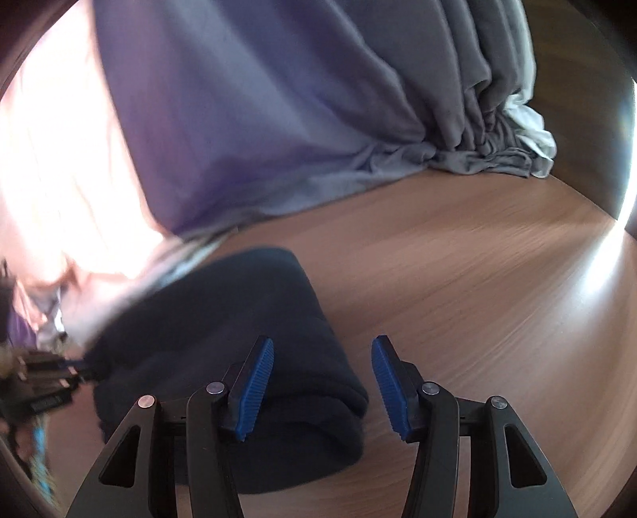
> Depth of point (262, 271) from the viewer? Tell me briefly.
Relative to the camera, point (262, 271) sits at a depth of 204mm.
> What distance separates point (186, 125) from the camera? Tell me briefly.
Along the camera's viewing axis, point (186, 125) is 238mm out.
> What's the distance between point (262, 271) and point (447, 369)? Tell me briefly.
The distance separating point (262, 271) and point (447, 369) is roughly 181mm.
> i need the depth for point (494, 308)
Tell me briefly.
Point (494, 308) appears at a camera distance of 204mm.
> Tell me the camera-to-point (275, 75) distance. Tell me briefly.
In this image, the depth of point (275, 75) is roughly 266mm.
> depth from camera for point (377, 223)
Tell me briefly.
From the viewpoint of this photo, point (377, 223) is 344mm away.
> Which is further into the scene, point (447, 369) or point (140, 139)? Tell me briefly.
As for point (447, 369) and point (140, 139), the farther away is point (140, 139).
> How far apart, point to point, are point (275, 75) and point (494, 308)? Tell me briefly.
The segment joining point (275, 75) and point (494, 308) has a length of 411mm.
